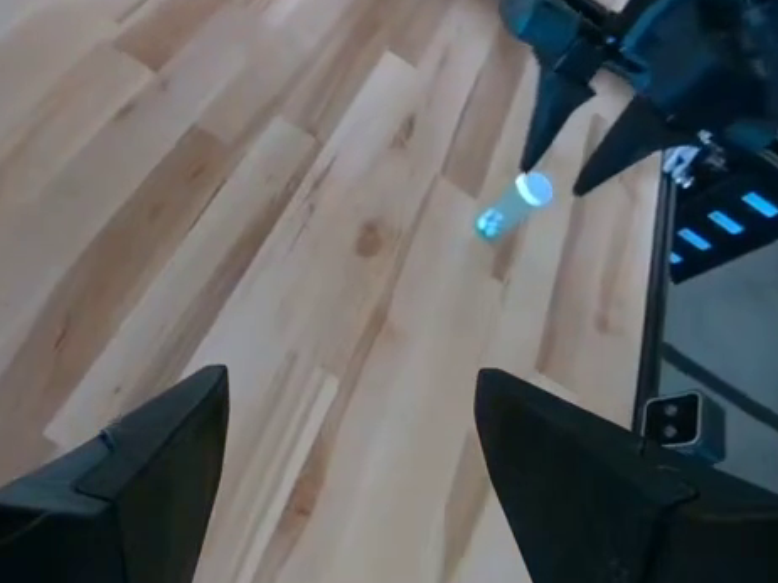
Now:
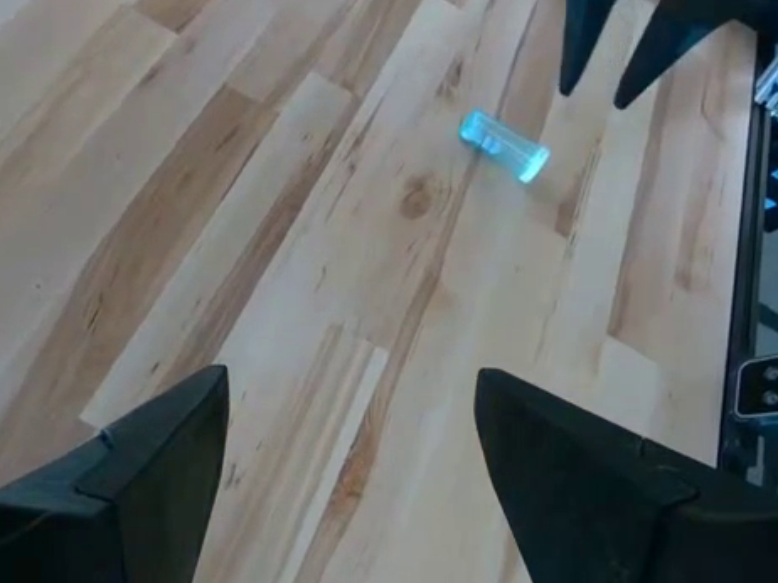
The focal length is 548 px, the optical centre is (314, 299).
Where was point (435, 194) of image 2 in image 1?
[386, 237]
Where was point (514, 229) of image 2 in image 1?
[455, 272]
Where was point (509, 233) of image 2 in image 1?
[451, 275]
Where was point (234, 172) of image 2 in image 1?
[203, 206]
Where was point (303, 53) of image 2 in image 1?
[271, 99]
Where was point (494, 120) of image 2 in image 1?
[440, 173]
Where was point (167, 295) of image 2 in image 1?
[134, 319]
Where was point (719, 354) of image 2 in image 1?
[630, 391]
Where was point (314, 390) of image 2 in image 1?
[269, 413]
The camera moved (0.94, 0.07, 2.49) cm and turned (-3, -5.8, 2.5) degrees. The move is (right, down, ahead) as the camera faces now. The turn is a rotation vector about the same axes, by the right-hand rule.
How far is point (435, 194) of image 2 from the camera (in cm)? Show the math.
In image 1: (386, 237)
Lens distortion: small
Corrected for the turn = (386, 237) rotated by (3, 5.8, -2.5) degrees = (441, 202)
Shift in y = 202 - 194 = 8 px, too small to triangulate
Depth ≈ 37.6 cm
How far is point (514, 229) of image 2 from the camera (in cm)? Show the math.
In image 1: (455, 272)
Lens distortion: small
Corrected for the turn = (455, 272) rotated by (3, 5.8, -2.5) degrees = (515, 234)
Shift in y = 234 - 229 = 5 px, too small to triangulate
Depth ≈ 38.2 cm
